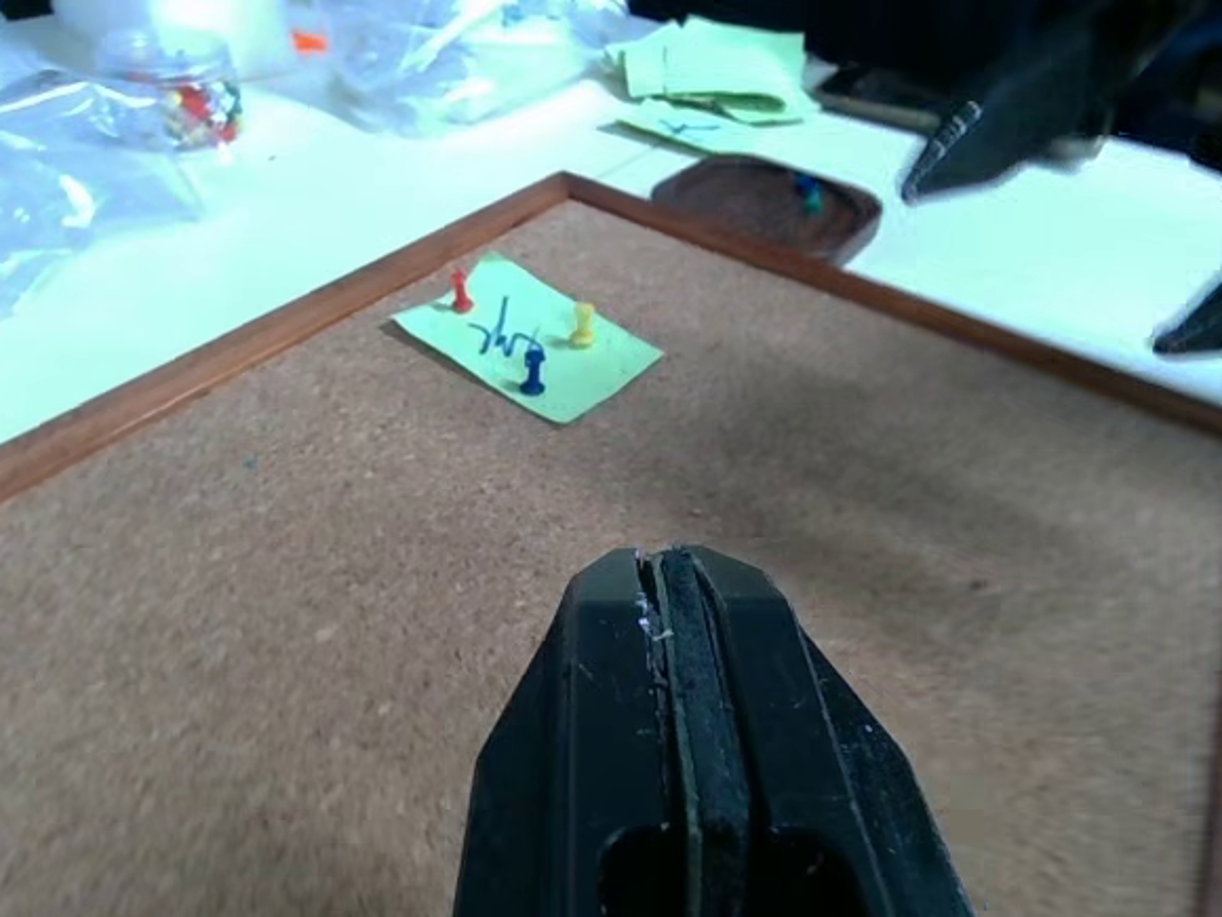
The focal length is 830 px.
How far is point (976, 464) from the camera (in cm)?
24.3
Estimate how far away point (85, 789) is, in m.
0.15
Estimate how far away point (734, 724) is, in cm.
6.6
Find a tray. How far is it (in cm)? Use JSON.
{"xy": [767, 205], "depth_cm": 37.3}
